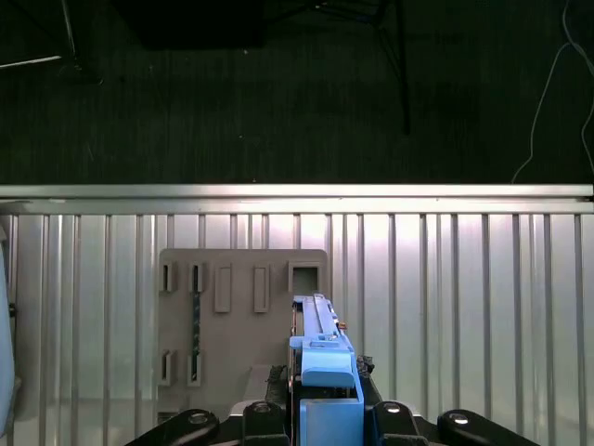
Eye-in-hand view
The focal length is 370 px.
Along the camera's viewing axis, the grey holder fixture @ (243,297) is 0.45m out.
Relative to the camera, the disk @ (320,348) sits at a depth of 0.14m.
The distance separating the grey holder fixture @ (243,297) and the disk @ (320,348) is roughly 0.32m.
